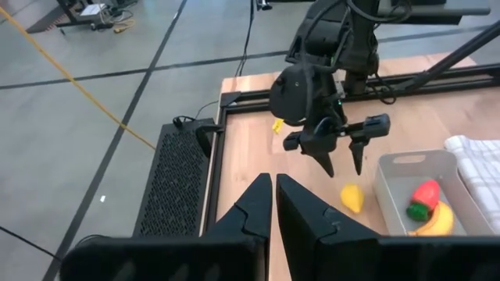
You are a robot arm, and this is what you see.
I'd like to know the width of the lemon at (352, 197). That'd be about 4 cm.
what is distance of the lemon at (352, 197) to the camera 48 cm from the camera.
